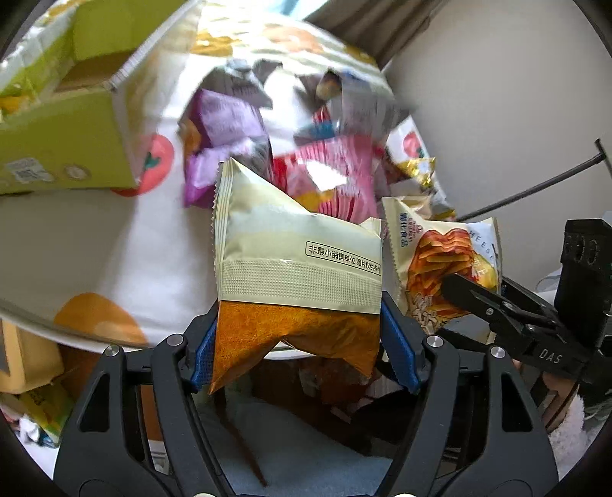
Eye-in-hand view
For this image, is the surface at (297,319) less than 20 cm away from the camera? yes
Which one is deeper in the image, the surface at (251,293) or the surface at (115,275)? I'd go with the surface at (115,275).
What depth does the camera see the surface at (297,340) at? Around 9 cm.
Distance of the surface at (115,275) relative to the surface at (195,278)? Somewhere around 9 cm.
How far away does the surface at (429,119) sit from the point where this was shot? About 86 cm from the camera.
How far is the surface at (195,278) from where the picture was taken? Somewhere near 21 cm.
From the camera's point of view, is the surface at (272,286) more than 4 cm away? yes
